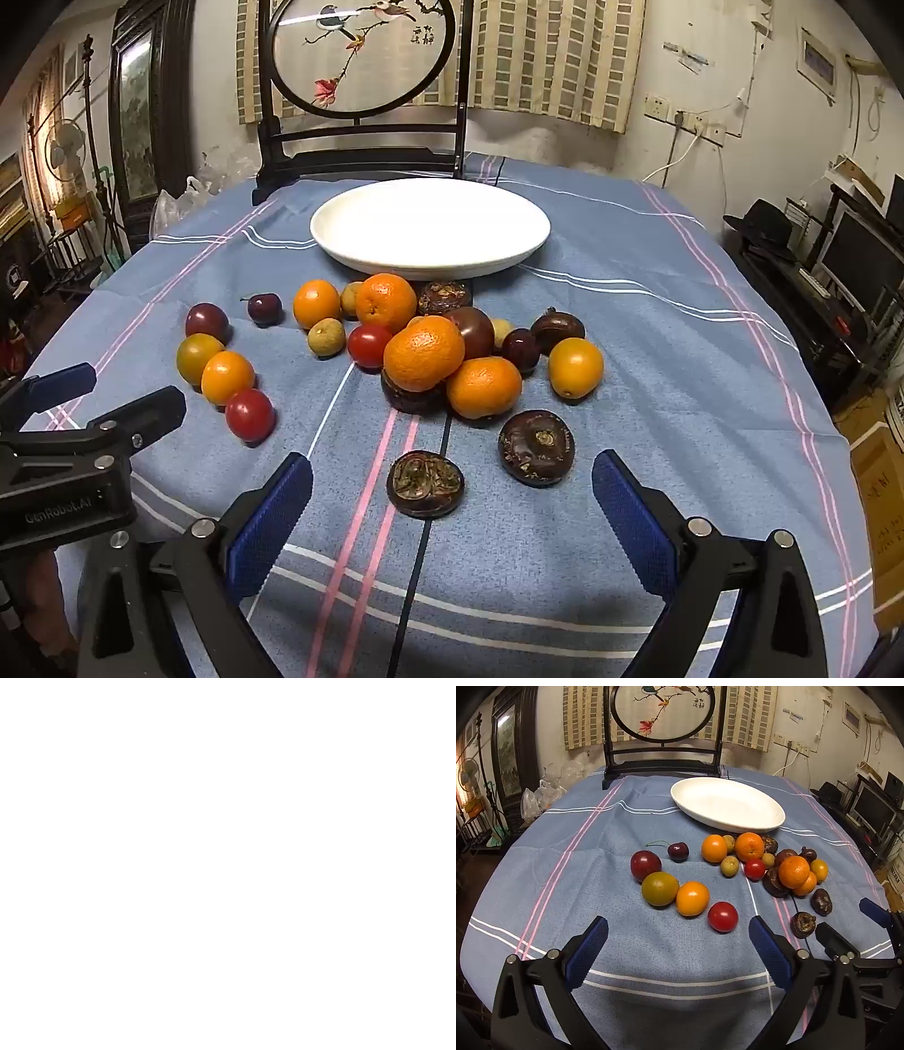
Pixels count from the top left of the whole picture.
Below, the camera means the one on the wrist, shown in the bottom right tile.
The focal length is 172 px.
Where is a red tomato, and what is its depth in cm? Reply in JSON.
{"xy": [722, 916], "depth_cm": 16.0}
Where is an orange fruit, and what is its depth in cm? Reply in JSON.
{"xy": [692, 898], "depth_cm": 17.0}
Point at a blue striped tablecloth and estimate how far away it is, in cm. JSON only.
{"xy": [652, 952], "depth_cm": 15.3}
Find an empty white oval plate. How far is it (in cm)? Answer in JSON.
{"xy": [724, 803], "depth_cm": 36.8}
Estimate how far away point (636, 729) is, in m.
0.36
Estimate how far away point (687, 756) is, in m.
0.99
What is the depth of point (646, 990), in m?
0.13
